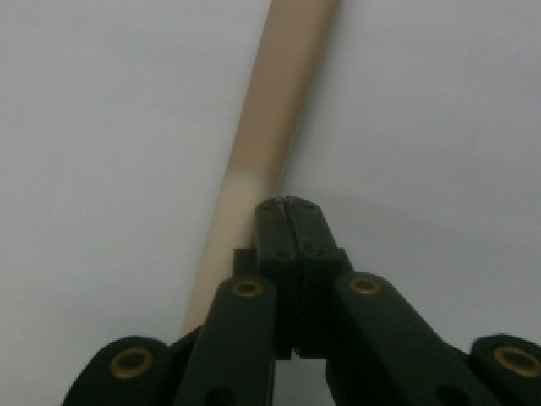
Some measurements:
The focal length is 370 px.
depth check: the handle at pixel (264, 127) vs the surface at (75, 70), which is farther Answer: surface at (75, 70)
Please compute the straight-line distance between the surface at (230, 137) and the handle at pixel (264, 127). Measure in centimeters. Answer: 3.7
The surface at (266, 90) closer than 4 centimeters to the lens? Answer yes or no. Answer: No
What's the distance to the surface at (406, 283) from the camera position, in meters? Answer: 0.108
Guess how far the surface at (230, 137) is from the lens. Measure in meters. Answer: 0.124
